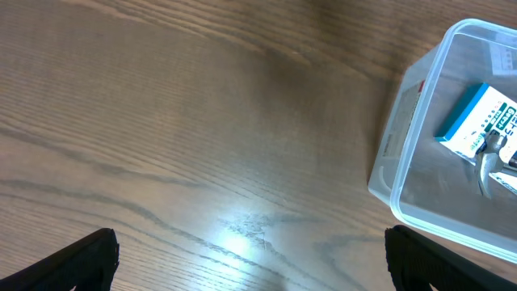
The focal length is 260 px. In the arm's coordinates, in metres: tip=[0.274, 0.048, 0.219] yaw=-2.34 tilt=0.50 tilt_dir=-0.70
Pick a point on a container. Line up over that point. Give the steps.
Container: pixel (422, 182)
Where the gripper would land: (266, 181)
Offset right in the picture: about 0.190 m
Offset up in the picture: about 0.001 m
Picture right, in the arm's axes = (cos(yaw), sin(yaw)) = (cos(-2.34), sin(-2.34)) = (-0.696, -0.718)
Picture up, in the arm's axes = (-sin(yaw), cos(yaw)) = (0.718, -0.696)
Move = offset right * picture right + offset up * picture up = 0.190 * (-0.696, -0.718) + 0.001 * (0.718, -0.696) = (-0.132, -0.137) m
Target = tip + move = (0.274, 0.048) + (-0.132, -0.137) = (0.142, -0.089) m
Length of the move = sqrt((-0.132)^2 + (-0.137)^2) = 0.190 m
Lined up before the move (within 0.02 m)? 0.190 >= 0.02, so no
